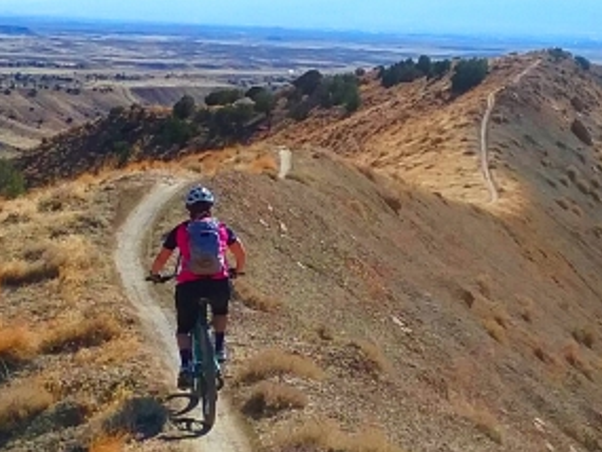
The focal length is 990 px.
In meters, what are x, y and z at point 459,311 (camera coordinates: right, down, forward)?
(3.87, 2.09, 24.02)

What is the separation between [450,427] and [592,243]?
88.8ft

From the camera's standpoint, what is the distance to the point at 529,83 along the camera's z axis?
5754 cm

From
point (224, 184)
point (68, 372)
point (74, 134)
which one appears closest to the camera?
point (68, 372)

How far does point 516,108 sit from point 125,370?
42035 millimetres

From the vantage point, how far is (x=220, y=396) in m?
12.8

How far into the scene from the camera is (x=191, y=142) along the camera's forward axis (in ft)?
168

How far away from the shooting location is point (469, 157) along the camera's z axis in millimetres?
44152

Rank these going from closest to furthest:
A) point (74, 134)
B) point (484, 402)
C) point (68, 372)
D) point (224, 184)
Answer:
point (68, 372)
point (484, 402)
point (224, 184)
point (74, 134)

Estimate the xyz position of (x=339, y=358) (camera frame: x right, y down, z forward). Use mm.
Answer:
(595, 2051, 15300)

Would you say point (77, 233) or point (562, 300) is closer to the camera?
point (77, 233)

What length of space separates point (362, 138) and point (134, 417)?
134 feet

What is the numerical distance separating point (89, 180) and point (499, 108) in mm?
29474

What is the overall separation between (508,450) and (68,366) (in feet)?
23.1

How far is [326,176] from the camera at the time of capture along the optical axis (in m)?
28.7

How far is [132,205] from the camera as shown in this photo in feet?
72.7

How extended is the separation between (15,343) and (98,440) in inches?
154

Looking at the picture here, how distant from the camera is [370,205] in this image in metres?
28.6

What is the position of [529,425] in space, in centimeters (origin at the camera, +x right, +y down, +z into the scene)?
(441, 386, 1888)

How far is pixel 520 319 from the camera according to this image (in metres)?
27.1

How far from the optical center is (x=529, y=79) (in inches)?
2305

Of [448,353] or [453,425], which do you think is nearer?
[453,425]
